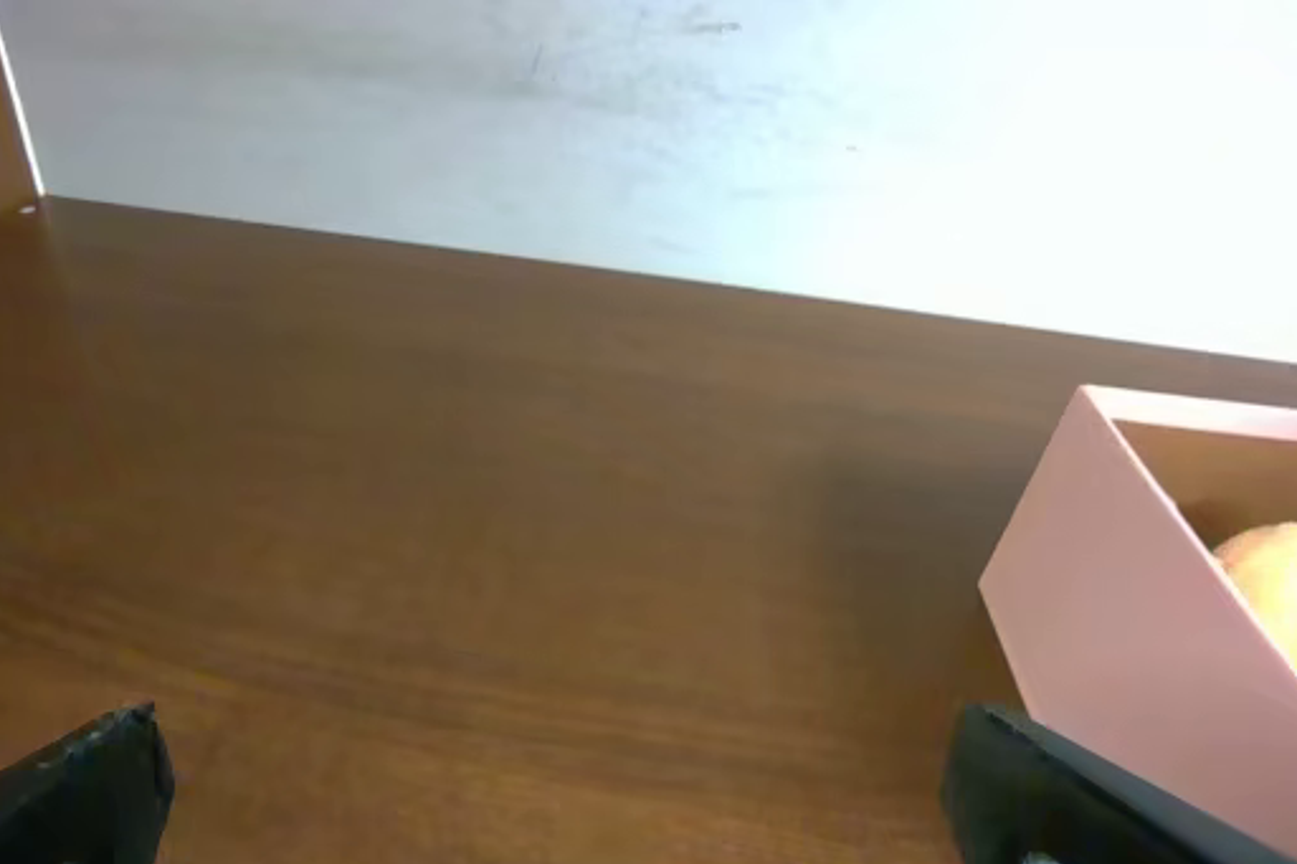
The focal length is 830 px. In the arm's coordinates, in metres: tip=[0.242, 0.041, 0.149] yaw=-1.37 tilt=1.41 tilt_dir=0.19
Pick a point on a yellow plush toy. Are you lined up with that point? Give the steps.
Yellow plush toy: at (1295, 566)
Spot straight below the gripper: below the image
Offset right in the image ≈ 0.241 m
Offset up in the image ≈ 0.134 m
Image right, in the arm's axes = (cos(yaw), sin(yaw)) = (cos(-1.37), sin(-1.37)) = (0.199, -0.980)
Image up, in the arm's axes = (-sin(yaw), cos(yaw)) = (0.980, 0.199)
Move = offset right × image right + offset up × image up = 0.241 × (0.199, -0.980) + 0.134 × (0.980, 0.199) = (0.179, -0.210) m
New position = tip + move = (0.242, 0.041) + (0.179, -0.210) = (0.421, -0.169) m
Length of the move = √(0.179² + (-0.210)²) = 0.276 m
Lined up (within 0.02 m)? 0.276 ≥ 0.02, so no
